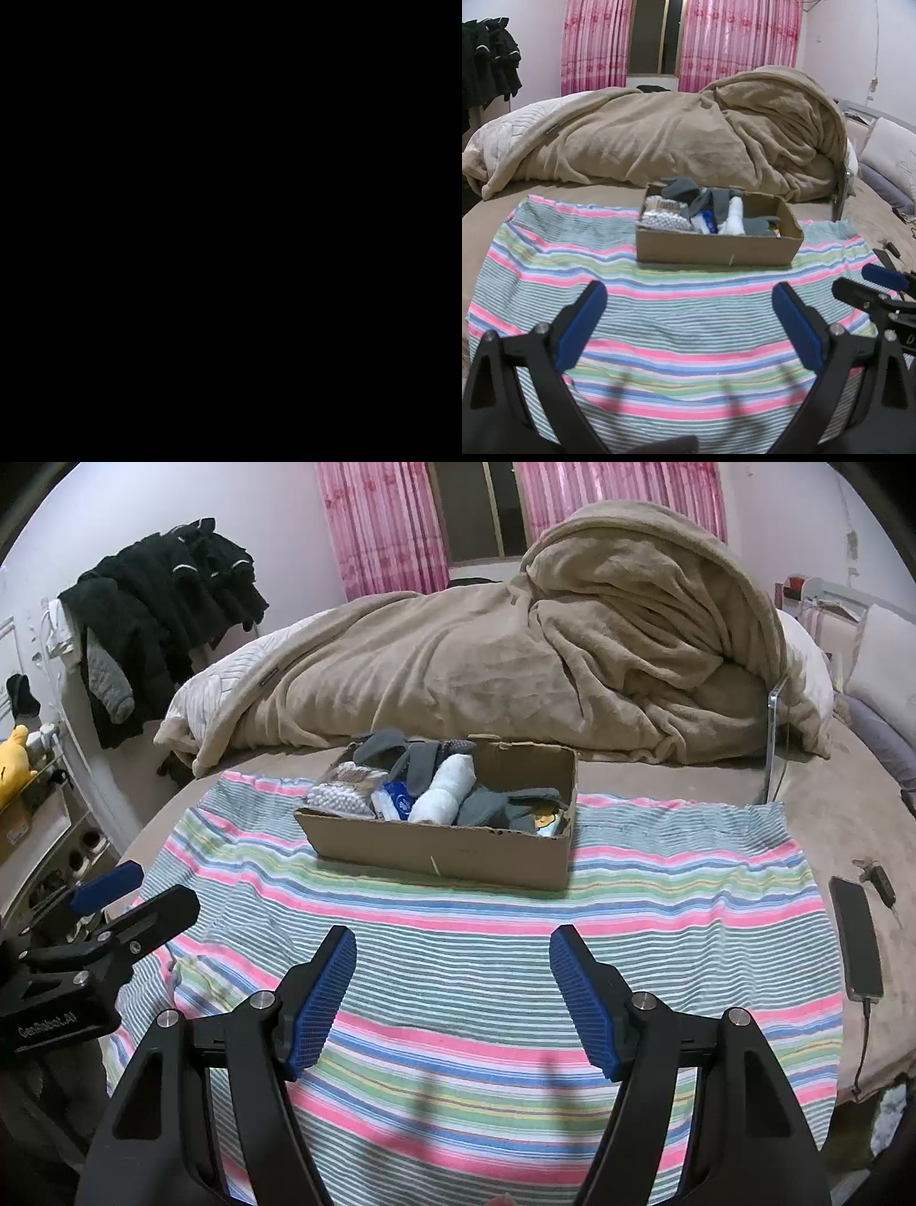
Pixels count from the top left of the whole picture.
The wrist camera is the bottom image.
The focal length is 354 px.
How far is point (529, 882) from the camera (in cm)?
28.1
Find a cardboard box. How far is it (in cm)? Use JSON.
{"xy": [441, 854], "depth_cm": 28.8}
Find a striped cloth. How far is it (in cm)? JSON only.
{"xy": [658, 914], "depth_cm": 23.5}
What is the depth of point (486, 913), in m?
0.274
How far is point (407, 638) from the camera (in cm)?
55.5
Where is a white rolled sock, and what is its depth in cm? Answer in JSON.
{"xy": [444, 791], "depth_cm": 29.2}
